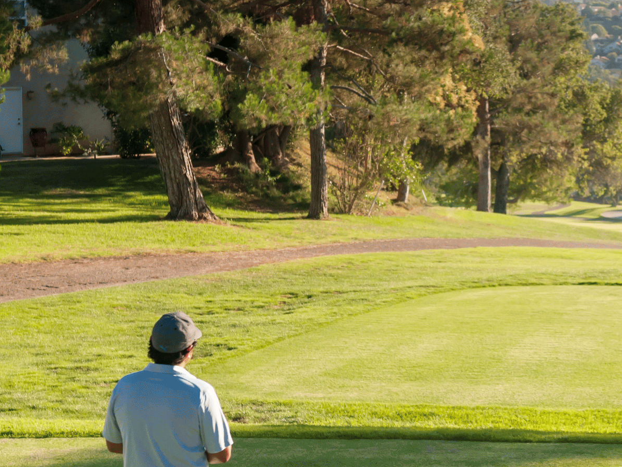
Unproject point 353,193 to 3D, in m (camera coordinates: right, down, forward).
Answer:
(1.67, -1.52, 37.10)

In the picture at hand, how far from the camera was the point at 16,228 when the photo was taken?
2827cm

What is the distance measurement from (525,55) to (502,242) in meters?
19.0

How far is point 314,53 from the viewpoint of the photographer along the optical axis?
102 feet

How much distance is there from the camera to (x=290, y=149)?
43.3 metres

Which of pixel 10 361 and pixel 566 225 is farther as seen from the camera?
pixel 566 225

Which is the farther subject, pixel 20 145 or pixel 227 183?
pixel 20 145

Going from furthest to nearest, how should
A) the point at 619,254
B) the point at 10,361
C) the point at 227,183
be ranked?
the point at 227,183 → the point at 619,254 → the point at 10,361

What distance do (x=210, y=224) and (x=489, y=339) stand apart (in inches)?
686

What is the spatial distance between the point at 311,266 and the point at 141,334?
8.26 metres

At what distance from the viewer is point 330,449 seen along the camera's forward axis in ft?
29.2

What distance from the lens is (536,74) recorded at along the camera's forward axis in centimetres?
4971

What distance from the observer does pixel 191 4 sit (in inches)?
1226

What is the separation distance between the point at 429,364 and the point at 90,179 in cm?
2735

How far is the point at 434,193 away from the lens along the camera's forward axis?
5943 centimetres

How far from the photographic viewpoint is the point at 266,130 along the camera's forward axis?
41.4 metres

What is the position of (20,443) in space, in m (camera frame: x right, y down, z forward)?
(-2.54, 1.86, 9.73)

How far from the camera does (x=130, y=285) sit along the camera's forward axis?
21.5 metres

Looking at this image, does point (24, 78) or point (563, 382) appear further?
point (24, 78)

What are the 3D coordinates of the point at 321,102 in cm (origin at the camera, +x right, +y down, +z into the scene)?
(38, -404, 2999)

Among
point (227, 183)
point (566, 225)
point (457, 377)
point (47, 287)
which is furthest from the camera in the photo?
point (566, 225)

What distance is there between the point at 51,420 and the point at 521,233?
96.4 feet

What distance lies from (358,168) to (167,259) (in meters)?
13.0
